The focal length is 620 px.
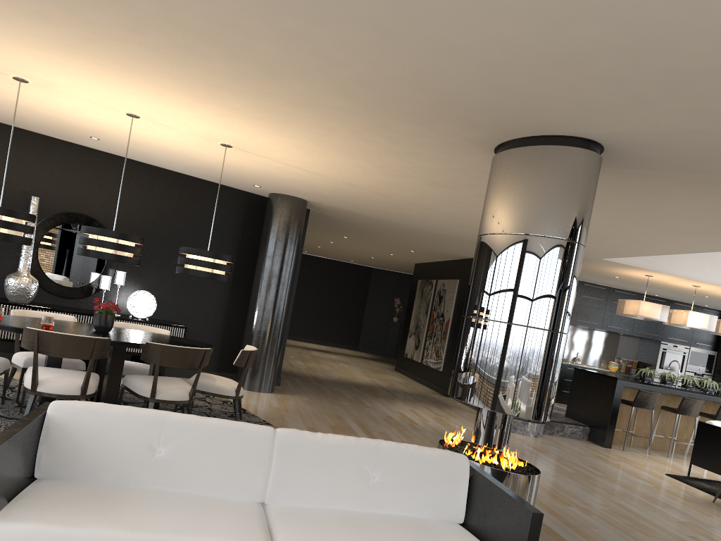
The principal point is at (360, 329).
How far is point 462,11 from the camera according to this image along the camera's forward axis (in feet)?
8.73

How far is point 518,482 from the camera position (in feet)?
13.3

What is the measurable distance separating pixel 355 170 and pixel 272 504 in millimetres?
4158

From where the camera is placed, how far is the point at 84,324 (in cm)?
600

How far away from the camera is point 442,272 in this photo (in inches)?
531

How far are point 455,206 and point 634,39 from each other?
4429 mm

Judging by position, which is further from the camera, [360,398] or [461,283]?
[461,283]

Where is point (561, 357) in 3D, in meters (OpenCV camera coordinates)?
(1.33, 0.18, 4.11)

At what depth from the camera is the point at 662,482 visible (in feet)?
24.4

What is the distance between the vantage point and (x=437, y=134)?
4470 mm

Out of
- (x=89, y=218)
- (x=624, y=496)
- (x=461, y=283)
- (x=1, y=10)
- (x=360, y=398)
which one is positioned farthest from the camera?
(x=461, y=283)

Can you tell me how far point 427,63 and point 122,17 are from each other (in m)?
1.68

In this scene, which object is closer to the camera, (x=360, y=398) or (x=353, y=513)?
(x=353, y=513)

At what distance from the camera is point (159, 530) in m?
2.18

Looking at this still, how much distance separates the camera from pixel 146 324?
7.68 metres

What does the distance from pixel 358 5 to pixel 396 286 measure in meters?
17.2

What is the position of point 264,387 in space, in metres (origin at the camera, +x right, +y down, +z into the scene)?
(-1.33, 0.80, 8.62)

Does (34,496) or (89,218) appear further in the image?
(89,218)

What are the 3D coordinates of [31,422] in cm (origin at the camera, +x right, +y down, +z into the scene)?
(-127, 36, 240)

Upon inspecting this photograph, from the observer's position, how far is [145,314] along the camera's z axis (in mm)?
7720

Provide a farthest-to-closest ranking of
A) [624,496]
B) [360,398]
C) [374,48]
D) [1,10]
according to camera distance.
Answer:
[360,398]
[624,496]
[1,10]
[374,48]

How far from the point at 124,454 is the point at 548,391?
2.65 m

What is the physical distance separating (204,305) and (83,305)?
157 cm
